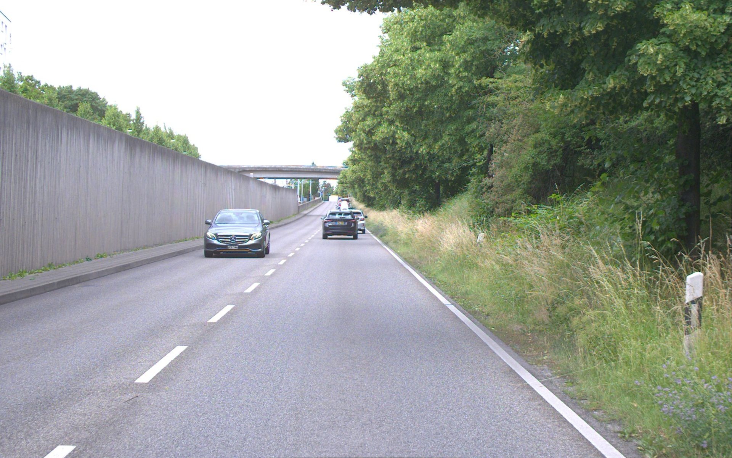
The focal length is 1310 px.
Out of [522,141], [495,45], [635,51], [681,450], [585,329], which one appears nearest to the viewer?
[681,450]

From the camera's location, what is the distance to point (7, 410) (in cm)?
982

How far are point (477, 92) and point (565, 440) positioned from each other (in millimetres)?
27120

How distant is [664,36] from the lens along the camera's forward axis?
13972 mm

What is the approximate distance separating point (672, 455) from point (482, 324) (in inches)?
365

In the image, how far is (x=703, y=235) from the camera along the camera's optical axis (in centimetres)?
1540

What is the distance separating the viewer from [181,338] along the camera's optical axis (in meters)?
15.0

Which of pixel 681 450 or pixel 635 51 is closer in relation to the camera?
pixel 681 450

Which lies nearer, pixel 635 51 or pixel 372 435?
pixel 372 435

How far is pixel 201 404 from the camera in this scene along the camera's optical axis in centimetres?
1002

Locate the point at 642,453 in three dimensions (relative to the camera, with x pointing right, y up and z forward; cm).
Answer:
(178, -145, 832)

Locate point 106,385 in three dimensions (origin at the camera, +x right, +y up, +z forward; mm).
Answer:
(-2200, -1364, 11167)

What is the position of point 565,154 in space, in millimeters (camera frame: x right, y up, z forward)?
(4517, 1563, 29164)

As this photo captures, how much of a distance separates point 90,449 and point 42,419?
1.33m

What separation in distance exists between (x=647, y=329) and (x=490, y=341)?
13.2 ft

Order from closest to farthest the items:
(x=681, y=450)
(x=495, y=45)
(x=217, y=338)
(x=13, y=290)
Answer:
(x=681, y=450)
(x=217, y=338)
(x=13, y=290)
(x=495, y=45)

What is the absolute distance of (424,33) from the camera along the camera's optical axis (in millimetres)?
35344

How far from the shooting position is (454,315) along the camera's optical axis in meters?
18.7

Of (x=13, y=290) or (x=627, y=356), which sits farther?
(x=13, y=290)

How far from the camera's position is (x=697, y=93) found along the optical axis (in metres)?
12.5

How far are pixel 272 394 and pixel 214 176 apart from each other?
4643 cm

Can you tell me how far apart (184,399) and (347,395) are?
134 centimetres

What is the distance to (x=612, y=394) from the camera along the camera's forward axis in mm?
10489
